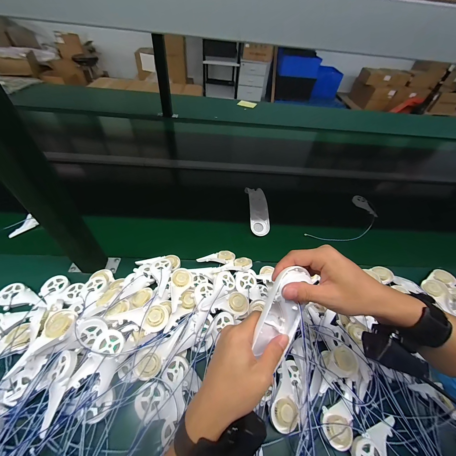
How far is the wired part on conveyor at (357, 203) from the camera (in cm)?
61.6
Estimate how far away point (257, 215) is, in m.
0.588
